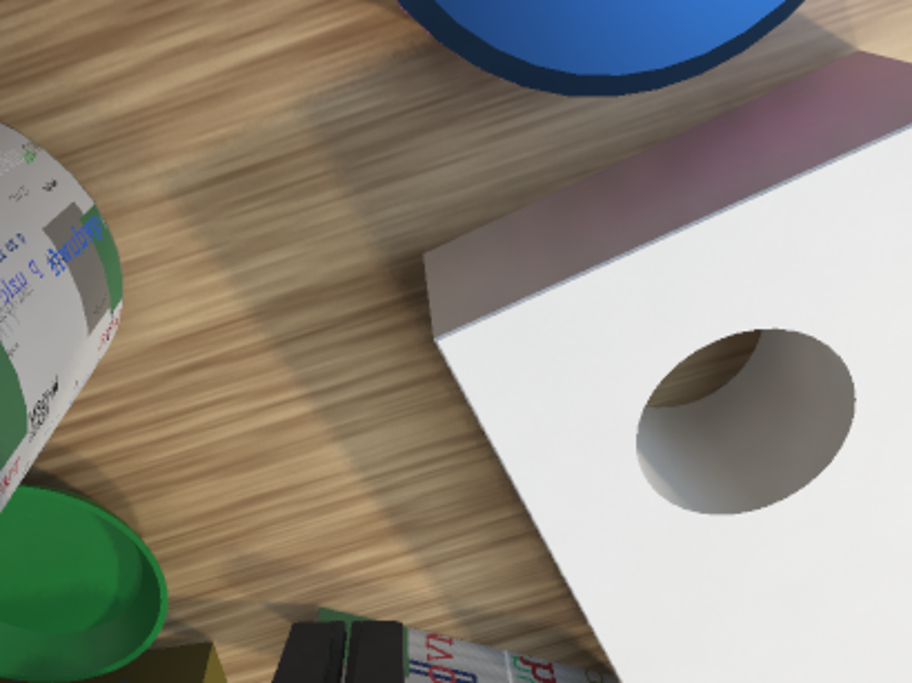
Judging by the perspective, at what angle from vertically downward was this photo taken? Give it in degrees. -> 28 degrees
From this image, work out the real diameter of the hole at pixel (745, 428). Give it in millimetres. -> 42 mm
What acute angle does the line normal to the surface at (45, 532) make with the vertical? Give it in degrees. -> 0 degrees
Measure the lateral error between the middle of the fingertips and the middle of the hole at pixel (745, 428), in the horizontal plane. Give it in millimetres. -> 77 mm
